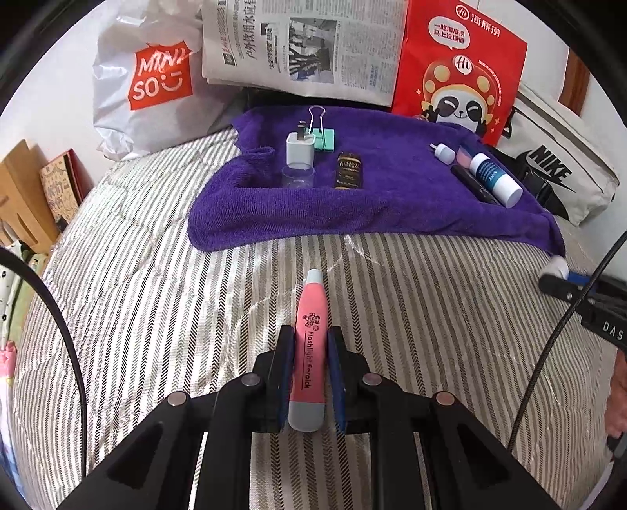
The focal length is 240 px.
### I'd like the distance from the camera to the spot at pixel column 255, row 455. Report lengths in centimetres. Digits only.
8.9

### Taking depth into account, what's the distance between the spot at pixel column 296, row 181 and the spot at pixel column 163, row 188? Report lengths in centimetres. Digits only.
14.2

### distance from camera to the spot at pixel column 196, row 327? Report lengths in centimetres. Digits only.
12.6

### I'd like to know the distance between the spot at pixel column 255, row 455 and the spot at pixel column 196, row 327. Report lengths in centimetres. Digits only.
7.8

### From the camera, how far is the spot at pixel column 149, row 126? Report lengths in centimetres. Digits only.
21.7

